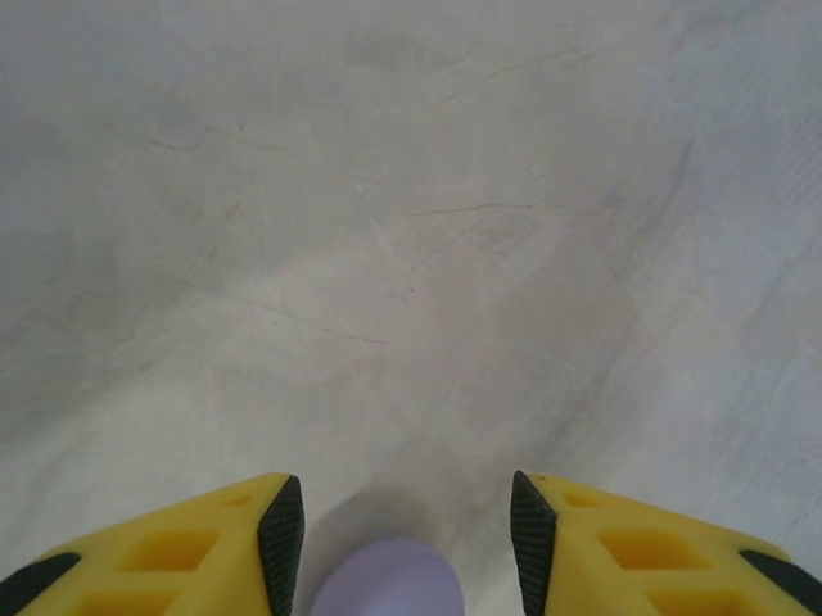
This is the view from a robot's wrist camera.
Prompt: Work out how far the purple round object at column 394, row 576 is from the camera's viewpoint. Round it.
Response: 14 centimeters

